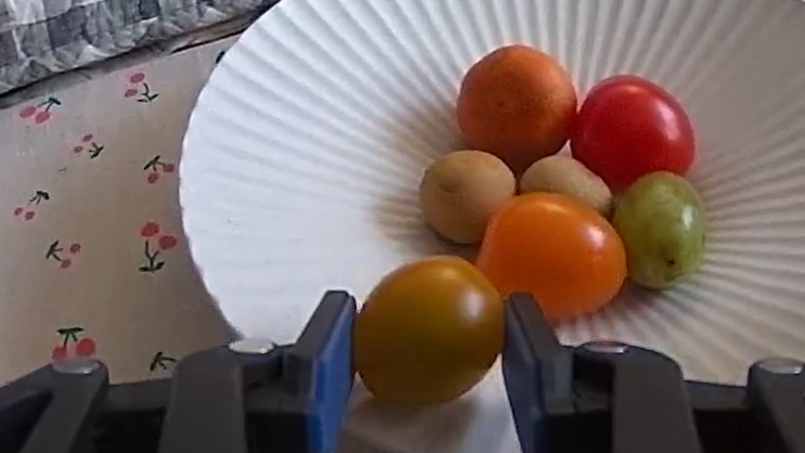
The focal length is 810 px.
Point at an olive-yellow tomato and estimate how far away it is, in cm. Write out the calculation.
Location: (429, 329)
Endpoints: (429, 257), (429, 405)
Size in the image = 405 - 257 = 148 px
True size ≈ 2.9 cm
Depth = focal length * true size / size in the image = 810 * 2.9 / 148 = 15.9 cm
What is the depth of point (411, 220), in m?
0.232
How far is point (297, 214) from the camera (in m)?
0.215
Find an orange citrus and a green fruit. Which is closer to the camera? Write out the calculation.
Orange citrus: pixel (514, 94), depth ≈ 23.6 cm
Green fruit: pixel (661, 230), depth ≈ 20.4 cm
Depths: 20.4 < 23.6
Closer: green fruit
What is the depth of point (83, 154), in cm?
27.3
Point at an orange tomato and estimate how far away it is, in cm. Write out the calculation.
Location: (552, 256)
Endpoints: (492, 218), (618, 293)
Size in the image = sqrt((618 - 492)^2 + (293 - 218)^2) = 147 px
True size ≈ 3.8 cm
Depth = focal length * true size / size in the image = 810 * 3.8 / 147 = 20.9 cm
